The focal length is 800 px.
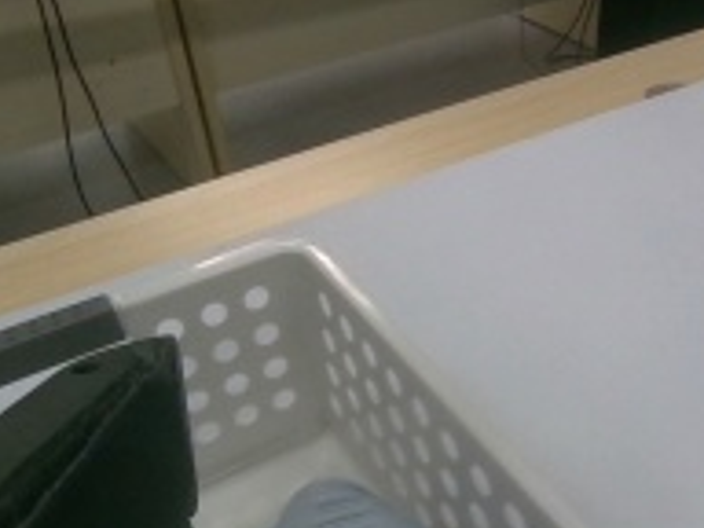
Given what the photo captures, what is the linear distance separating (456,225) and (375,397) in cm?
18.7

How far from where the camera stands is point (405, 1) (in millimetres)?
1671

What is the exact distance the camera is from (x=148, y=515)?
0.08 m

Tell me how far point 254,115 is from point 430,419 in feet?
5.94

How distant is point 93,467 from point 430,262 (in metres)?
0.33

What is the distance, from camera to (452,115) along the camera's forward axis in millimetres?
568

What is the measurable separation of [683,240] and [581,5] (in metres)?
1.76

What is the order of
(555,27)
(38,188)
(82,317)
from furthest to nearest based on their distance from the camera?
(555,27), (38,188), (82,317)

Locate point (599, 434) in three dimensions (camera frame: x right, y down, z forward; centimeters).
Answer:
(9.7, 6.7, 30.0)

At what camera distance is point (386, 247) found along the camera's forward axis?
415 millimetres

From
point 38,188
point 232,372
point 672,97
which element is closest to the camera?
point 232,372

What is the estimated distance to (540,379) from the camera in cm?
32.8

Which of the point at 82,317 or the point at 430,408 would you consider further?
the point at 82,317

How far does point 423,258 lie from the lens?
0.40 meters

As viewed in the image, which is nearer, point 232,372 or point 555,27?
point 232,372

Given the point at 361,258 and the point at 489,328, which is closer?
the point at 489,328

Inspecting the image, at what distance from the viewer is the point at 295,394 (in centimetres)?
30.3

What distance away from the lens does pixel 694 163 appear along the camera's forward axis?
45.2 cm

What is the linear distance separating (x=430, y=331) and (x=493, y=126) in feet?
0.78

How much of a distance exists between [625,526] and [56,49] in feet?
4.38

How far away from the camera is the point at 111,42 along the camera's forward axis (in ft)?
4.72

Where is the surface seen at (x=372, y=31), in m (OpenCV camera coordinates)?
(0.048, -0.473, 1.667)

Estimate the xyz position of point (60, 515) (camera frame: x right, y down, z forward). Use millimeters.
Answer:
(-24, 21, 70)
